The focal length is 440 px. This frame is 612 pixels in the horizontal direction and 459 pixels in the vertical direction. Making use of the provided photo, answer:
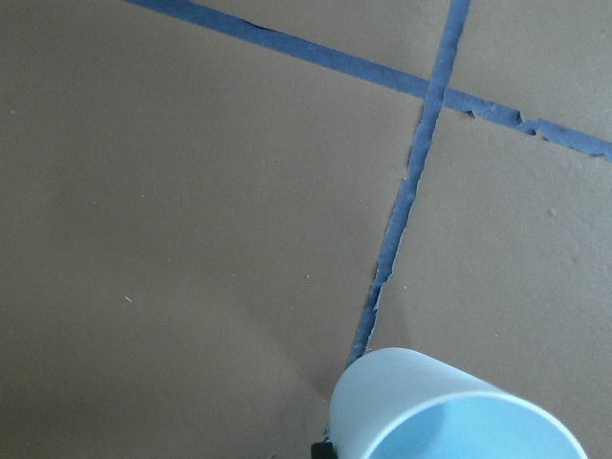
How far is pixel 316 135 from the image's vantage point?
226mm

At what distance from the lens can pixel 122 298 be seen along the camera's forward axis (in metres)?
0.221

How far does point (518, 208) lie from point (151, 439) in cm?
22.5

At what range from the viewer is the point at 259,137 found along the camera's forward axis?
0.223 meters

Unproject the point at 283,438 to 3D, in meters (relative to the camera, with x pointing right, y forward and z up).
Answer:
(-0.012, 0.230, -0.107)

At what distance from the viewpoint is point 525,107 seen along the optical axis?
23.5 cm

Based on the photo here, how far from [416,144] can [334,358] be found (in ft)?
0.389

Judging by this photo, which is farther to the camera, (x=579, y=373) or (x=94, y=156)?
(x=579, y=373)

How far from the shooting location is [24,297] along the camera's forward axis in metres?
0.216

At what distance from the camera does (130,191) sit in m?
0.219

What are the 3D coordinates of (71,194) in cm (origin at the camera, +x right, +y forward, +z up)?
(-11.4, 21.6, 1.8)

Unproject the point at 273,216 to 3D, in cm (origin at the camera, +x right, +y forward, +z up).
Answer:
(-1.6, 22.6, 0.8)

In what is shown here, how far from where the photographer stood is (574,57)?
236 millimetres

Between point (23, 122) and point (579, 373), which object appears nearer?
point (23, 122)

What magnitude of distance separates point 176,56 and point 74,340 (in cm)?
14.9

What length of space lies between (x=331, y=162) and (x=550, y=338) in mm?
153

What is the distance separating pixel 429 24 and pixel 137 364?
0.228 meters

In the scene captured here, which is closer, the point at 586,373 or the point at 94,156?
the point at 94,156

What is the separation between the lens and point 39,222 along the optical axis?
0.215m

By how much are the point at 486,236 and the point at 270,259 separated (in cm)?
11.5

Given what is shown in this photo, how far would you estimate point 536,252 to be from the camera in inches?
9.42
